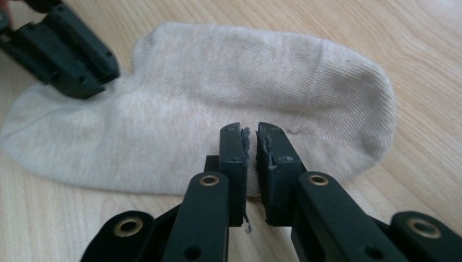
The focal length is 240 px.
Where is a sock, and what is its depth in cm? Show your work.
Position in the image: (217, 82)
Edges: (16, 101), (393, 118)
Apparent size = √((393 - 16)² + (118 - 101)²) = 377 px
Real size ≈ 17.6 cm
Distance from the camera = focal length · real size / apparent size = 240 · 17.6 / 377 = 11.2 cm
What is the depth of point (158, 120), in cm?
10.2
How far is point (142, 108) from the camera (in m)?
0.104
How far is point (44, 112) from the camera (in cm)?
11.6
